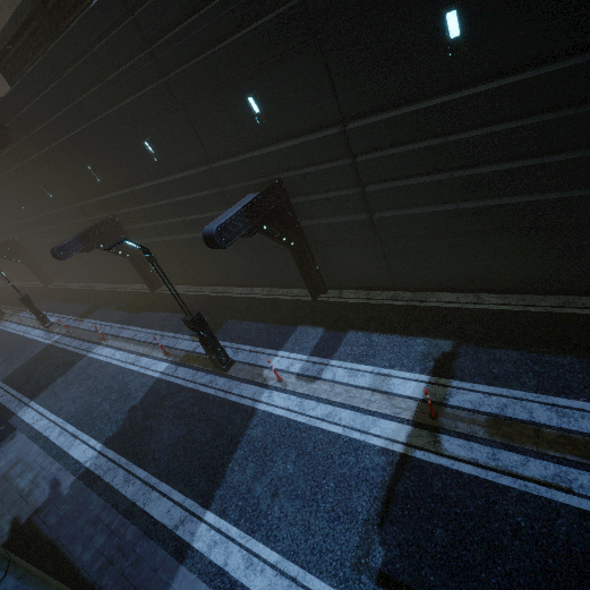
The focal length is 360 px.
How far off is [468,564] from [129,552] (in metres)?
7.46

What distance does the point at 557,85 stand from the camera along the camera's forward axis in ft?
23.1

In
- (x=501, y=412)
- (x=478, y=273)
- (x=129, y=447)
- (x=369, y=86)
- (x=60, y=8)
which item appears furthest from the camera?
(x=60, y=8)

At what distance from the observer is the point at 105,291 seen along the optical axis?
25805mm

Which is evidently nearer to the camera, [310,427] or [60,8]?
[310,427]

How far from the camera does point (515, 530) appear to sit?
629 cm

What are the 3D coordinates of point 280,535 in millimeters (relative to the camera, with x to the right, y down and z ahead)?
(-295, 5002, 7836)

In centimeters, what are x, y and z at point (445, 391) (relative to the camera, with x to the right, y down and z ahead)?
(373, 236, 894)

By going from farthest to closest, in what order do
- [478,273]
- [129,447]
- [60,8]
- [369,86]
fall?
[60,8] → [129,447] → [478,273] → [369,86]

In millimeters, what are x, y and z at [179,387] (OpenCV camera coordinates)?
(-4138, 3315, 13365)

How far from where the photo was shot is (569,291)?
389 inches

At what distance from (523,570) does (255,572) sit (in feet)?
15.8

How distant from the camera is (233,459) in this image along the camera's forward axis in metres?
9.88

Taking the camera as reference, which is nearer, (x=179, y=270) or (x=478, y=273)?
(x=478, y=273)

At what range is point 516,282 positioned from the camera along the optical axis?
10472 mm

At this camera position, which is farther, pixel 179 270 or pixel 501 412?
pixel 179 270

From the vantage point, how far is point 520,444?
287 inches

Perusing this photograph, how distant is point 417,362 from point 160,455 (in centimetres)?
794

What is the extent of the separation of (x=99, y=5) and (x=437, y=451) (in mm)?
16472

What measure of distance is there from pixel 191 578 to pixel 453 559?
17.2ft

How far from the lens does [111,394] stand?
48.4 feet

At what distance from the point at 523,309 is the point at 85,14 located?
671 inches

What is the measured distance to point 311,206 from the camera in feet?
40.7
